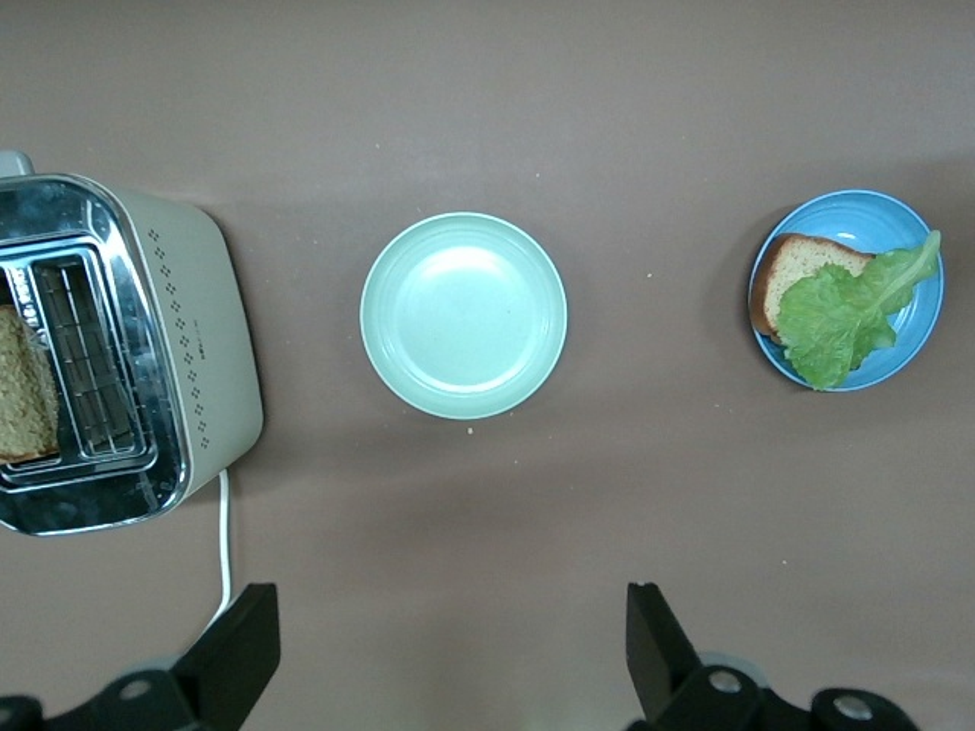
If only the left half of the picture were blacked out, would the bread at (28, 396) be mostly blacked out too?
yes
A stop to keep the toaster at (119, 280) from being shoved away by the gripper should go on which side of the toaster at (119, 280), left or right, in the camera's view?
left
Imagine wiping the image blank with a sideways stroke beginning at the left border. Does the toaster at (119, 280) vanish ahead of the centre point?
yes
